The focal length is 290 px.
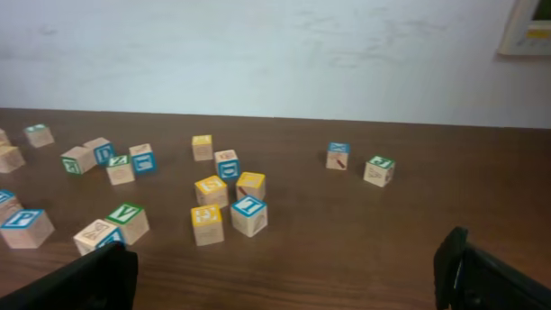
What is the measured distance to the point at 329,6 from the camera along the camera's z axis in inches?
20.35

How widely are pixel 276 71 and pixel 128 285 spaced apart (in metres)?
0.538

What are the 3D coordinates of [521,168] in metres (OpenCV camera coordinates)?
(0.386, 0.022, 0.459)

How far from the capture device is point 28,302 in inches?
2.19

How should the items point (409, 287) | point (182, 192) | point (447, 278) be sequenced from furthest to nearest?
point (182, 192) → point (409, 287) → point (447, 278)

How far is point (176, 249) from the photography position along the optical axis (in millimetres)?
317

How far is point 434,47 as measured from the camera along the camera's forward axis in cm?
53.3

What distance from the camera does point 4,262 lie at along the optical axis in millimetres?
300

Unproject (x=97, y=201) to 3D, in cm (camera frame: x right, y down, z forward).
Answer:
(-23.9, 6.2, 38.7)

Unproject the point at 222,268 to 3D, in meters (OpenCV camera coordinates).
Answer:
(-0.053, 0.115, 0.295)

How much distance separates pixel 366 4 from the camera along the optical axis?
0.509 m

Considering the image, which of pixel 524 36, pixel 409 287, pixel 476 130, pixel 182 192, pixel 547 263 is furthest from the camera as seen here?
pixel 476 130

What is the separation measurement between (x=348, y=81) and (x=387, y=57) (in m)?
0.082

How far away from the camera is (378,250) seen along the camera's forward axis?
31.7 cm

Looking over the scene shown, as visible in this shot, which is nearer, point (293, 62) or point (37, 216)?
point (37, 216)

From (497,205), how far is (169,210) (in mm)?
426

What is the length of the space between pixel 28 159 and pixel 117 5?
12.65 inches

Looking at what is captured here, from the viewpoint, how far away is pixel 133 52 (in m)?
0.592

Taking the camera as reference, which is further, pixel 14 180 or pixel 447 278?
pixel 14 180

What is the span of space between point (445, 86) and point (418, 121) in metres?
0.081

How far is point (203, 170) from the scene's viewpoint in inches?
17.85

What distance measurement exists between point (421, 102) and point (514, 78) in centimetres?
16.4

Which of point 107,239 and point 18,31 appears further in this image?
point 18,31
